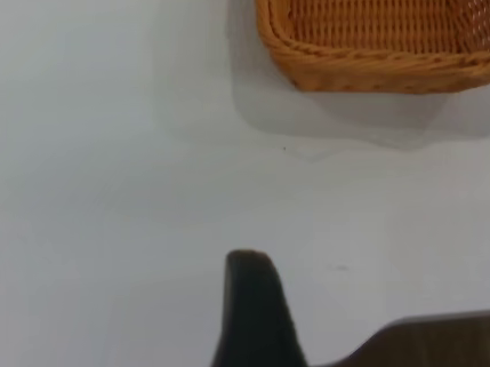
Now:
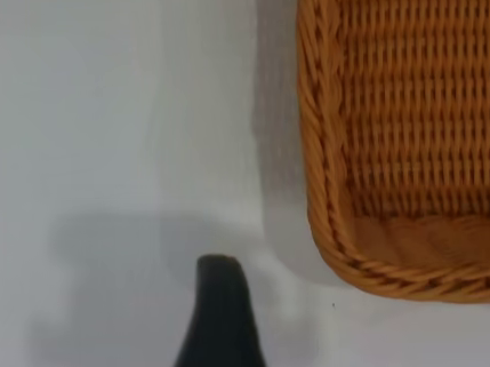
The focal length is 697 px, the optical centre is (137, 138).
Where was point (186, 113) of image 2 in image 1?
[177, 23]
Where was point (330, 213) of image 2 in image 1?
[271, 19]
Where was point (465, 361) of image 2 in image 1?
[389, 188]
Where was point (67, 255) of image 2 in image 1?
[82, 113]
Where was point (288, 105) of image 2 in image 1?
[252, 18]
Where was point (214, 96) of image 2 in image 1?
[198, 13]
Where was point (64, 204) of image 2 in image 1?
[82, 80]
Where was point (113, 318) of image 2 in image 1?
[114, 156]
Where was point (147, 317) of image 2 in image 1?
[141, 156]
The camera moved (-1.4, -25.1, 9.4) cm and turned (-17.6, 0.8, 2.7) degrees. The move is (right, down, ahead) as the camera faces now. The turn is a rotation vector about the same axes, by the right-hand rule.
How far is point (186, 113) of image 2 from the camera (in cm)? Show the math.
In image 1: (177, 23)
Lens distortion: small
With the camera's turn undone = (177, 23) rotated by (17.6, -0.8, -2.7) degrees = (159, -218)
Disparity in y = -218 - 113 = -331 px
Pixels from centre = -218 - 138 = -356 px
Depth = (focal length * move down - pixels from centre * move ahead) / disparity = (697 * (-25.1) - (-356) * 9.4) / (-331) = (-17494.7 - (-3346.4)) / (-331) = -14148.3 / (-331) = 42.7 cm
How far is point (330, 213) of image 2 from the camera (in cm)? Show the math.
In image 1: (271, 19)
Lens distortion: small
With the camera's turn undone = (271, 19) rotated by (17.6, -0.8, -2.7) degrees = (263, -228)
Disparity in y = -228 - 213 = -441 px
Pixels from centre = -228 - 138 = -366 px
Depth = (focal length * move down - pixels from centre * move ahead) / disparity = (697 * (-25.1) - (-366) * 9.4) / (-441) = (-17494.7 - (-3440.4)) / (-441) = -14054.3 / (-441) = 31.9 cm
